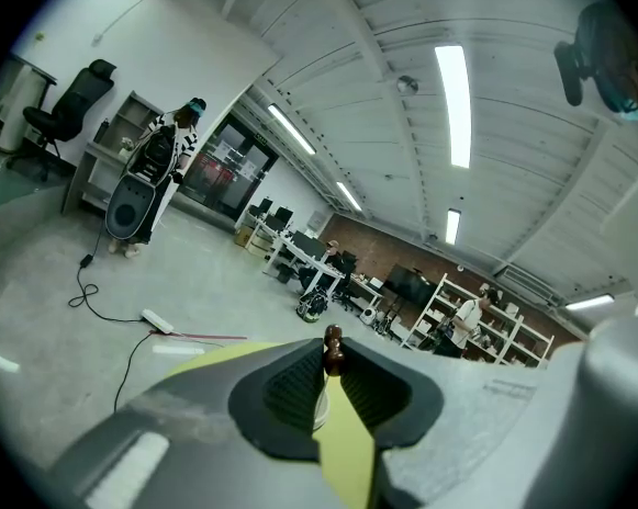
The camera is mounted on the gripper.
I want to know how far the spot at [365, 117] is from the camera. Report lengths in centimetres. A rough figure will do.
It's about 189 centimetres away.
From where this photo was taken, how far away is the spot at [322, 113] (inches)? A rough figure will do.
Around 88 inches.
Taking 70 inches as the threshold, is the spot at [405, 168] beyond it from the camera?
Yes.
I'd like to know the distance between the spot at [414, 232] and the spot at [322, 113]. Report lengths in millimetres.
3569 millimetres or so.
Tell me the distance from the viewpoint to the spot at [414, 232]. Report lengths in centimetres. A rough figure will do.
407 centimetres from the camera.
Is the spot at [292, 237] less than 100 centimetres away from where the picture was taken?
No.
